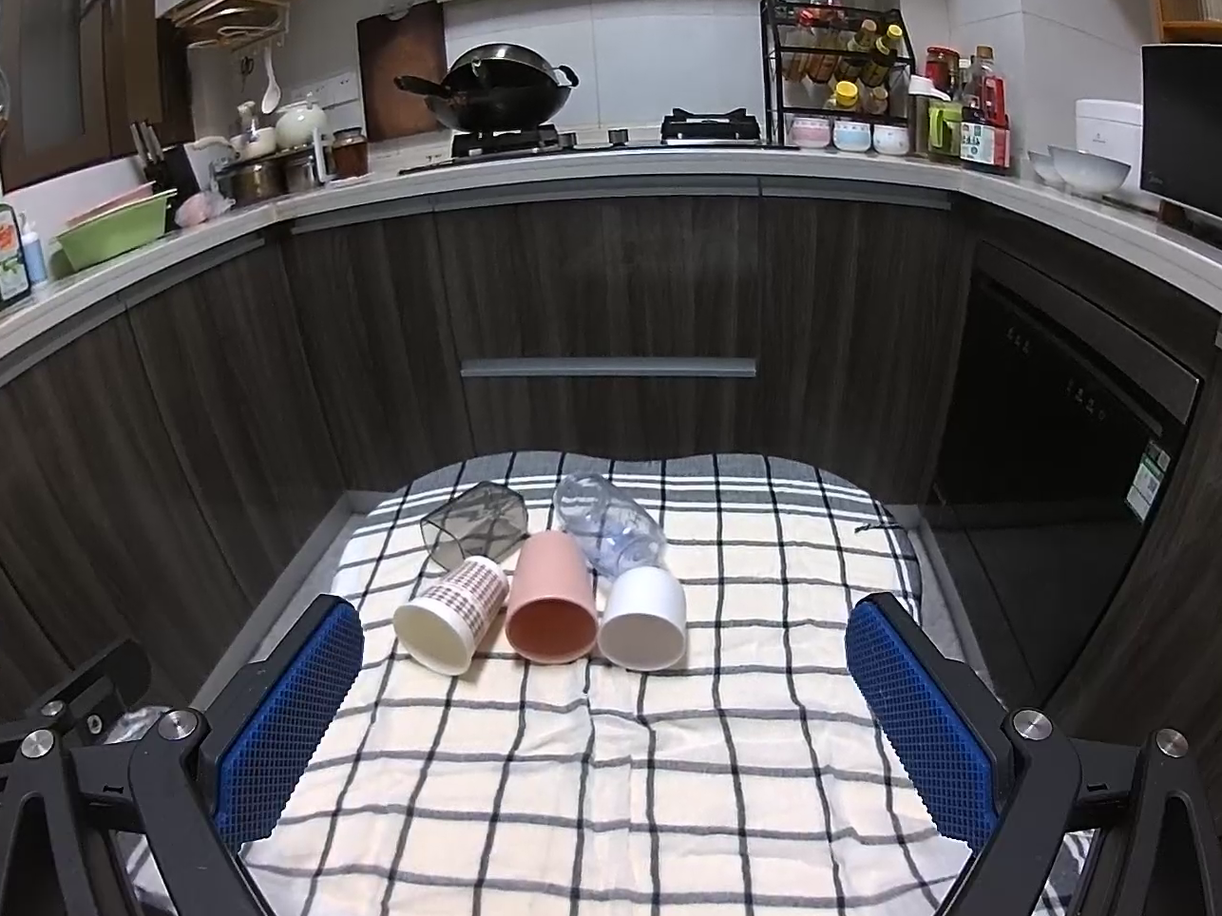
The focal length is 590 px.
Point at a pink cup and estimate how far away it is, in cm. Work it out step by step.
Position in the image: (549, 608)
Edge pixels: (508, 597), (594, 597)
Apparent size = 594 - 508 = 86 px
Physical size ≈ 6.7 cm
Distance from the camera = focal length · physical size / apparent size = 590 · 6.7 / 86 = 46.0 cm
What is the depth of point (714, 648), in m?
0.458
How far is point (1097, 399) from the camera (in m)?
0.529
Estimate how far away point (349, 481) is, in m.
1.396
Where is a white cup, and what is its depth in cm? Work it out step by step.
Position in the image: (644, 608)
Edge pixels: (602, 618), (685, 618)
Apparent size = 685 - 602 = 83 px
Physical size ≈ 6.2 cm
Distance from the camera = focal length · physical size / apparent size = 590 · 6.2 / 83 = 44.1 cm
